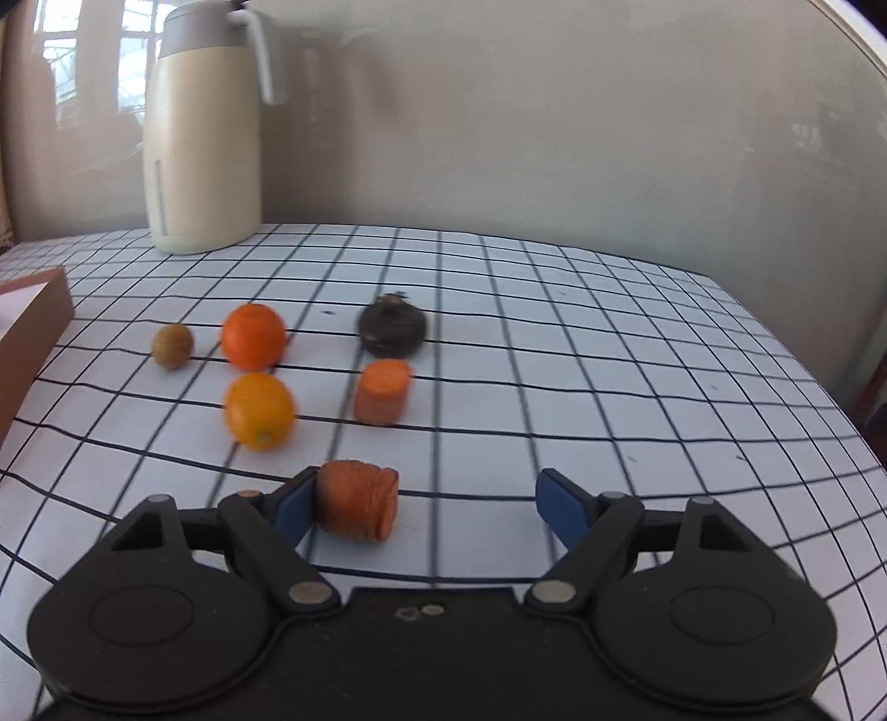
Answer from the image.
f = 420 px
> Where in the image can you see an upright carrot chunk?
(383, 399)
